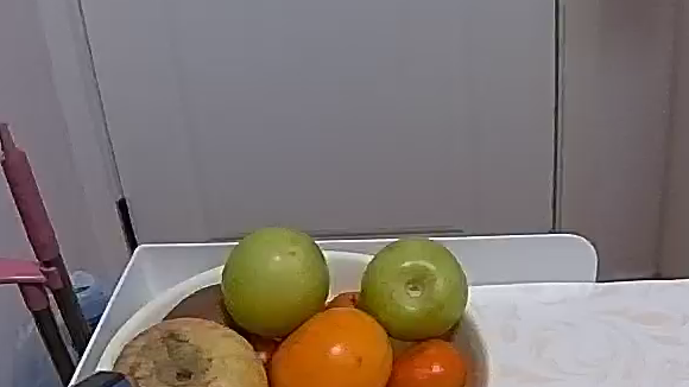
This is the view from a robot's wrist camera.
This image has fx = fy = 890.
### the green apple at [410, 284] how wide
about 52 millimeters

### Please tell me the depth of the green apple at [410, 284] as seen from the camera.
about 429 millimeters

